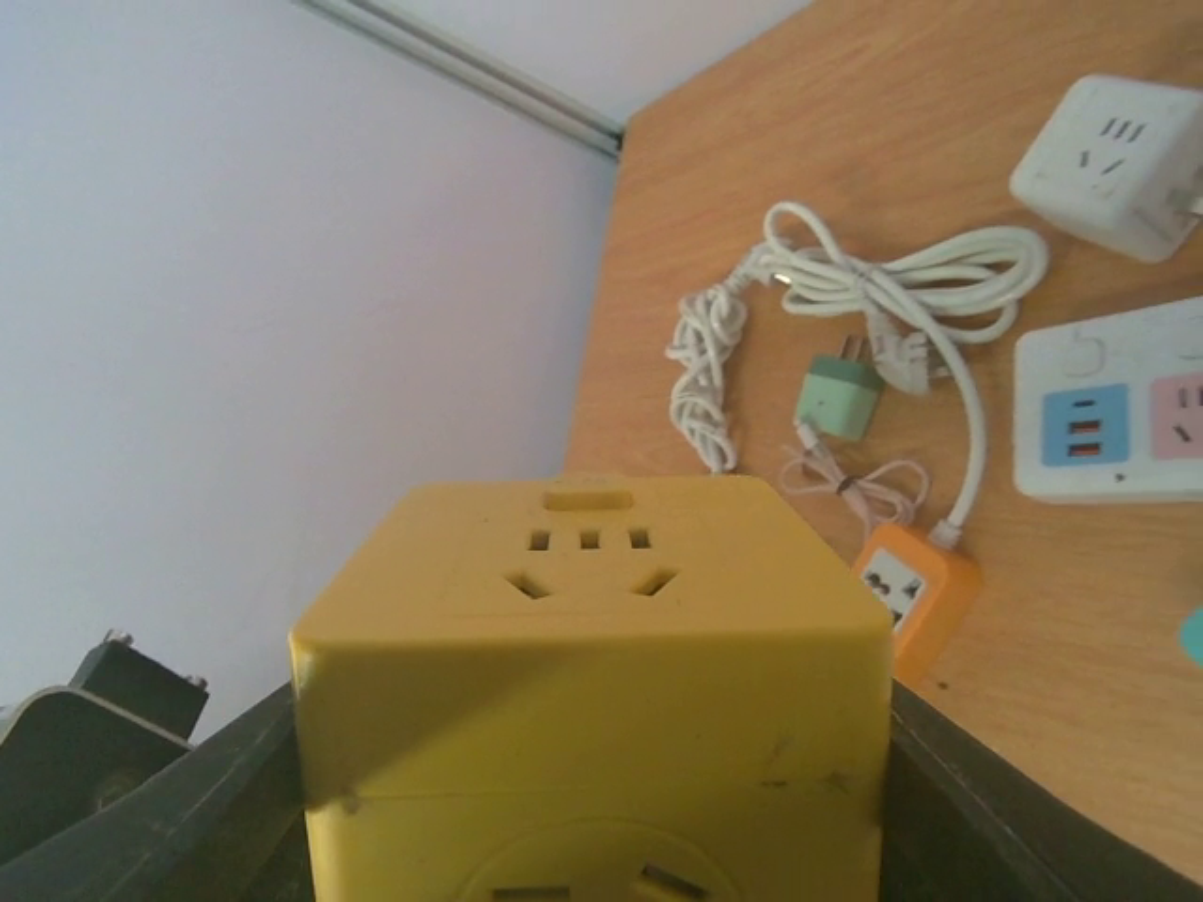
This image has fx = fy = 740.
**To get the white plug near (1109, 170) to the green plug near (841, 386), which way does it have to go in the frame: down or up?**
down

**Moving the green plug near (841, 386) horizontally to reach the white plug near (1109, 170): right or left?**
right

**Would a 3 inches gap between the fingers be wide enough for the green plug near (841, 386)?**
yes

